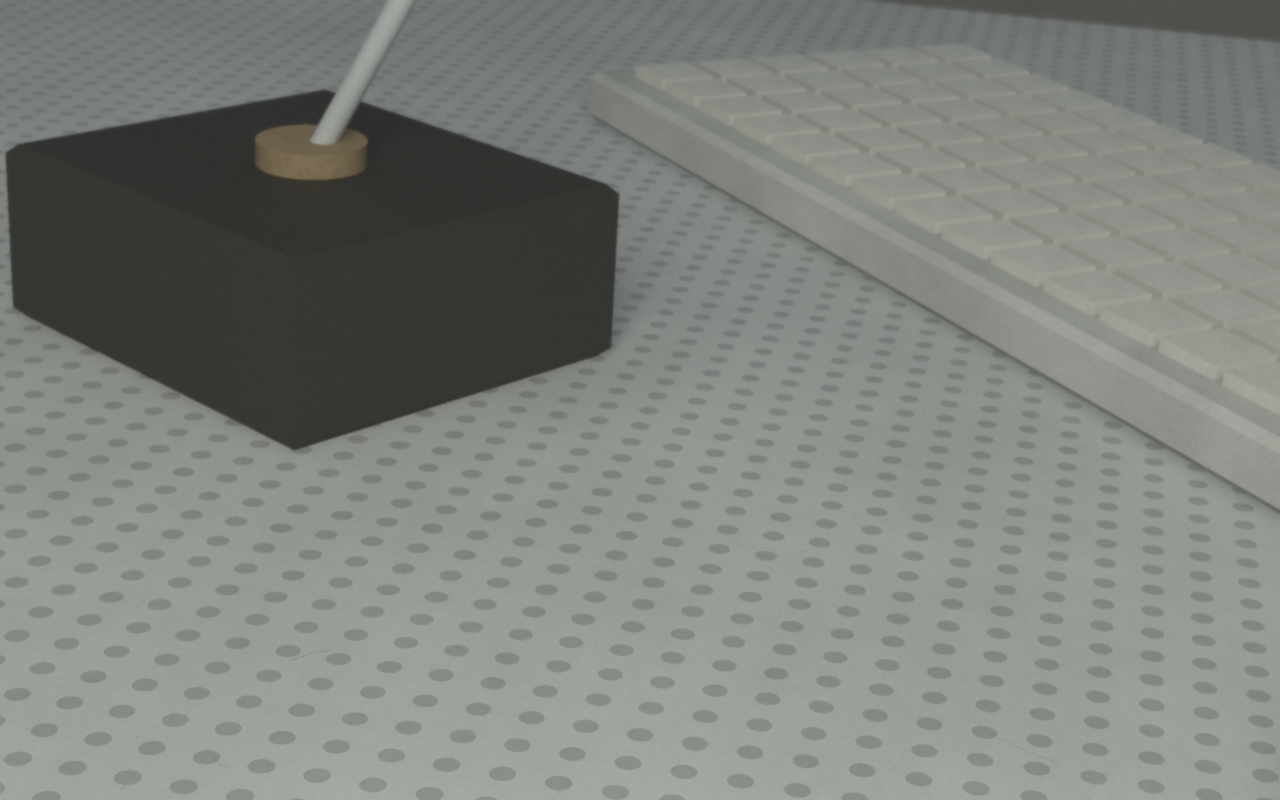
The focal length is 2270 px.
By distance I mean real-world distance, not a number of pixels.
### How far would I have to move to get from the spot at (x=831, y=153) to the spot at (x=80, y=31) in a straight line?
Roughly 270 mm.

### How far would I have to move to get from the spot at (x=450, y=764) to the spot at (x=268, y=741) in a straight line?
Roughly 26 mm.

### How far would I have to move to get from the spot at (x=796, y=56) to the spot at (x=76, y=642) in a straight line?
Roughly 365 mm.

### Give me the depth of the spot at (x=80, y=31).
Roughly 709 mm.

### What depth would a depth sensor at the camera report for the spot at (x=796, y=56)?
Roughly 659 mm.

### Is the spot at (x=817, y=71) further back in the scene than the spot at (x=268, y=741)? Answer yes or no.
Yes.

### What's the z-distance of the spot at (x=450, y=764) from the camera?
Roughly 320 mm.

